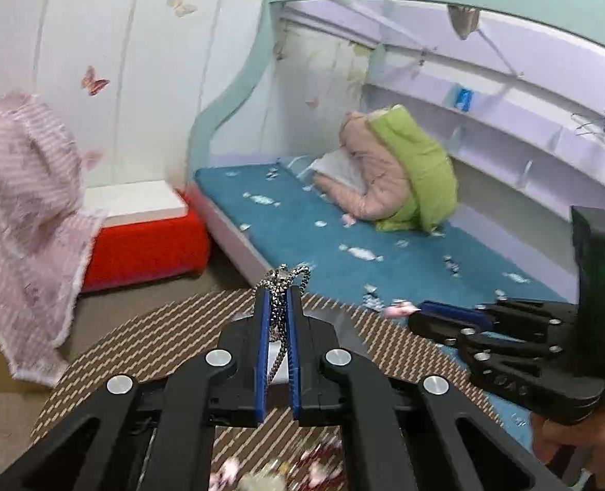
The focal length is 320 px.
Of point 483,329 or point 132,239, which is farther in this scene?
point 132,239

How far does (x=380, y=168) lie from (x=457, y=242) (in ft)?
1.920

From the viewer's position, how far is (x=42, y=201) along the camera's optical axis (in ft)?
2.298

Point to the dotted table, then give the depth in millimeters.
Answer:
(152, 349), 342 millimeters

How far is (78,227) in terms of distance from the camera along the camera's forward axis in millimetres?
968

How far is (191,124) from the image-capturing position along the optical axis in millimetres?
1383

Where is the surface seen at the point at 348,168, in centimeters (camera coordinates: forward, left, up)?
(151.8, -22.9, 37.5)

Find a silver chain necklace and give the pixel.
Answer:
[284, 280]

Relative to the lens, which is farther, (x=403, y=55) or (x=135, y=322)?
(x=403, y=55)

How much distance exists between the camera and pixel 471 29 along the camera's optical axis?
28.79 inches

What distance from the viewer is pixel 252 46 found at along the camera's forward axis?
4.350 feet

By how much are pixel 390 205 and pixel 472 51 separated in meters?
1.062

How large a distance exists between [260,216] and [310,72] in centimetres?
95.6

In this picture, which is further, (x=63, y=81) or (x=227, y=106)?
(x=227, y=106)

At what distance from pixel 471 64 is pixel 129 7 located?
1.767m

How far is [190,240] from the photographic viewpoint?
4.361 ft

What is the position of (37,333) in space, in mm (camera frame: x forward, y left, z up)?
(602, 692, -260)

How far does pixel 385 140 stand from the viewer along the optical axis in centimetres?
137.1

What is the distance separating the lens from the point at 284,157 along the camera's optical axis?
1.828m
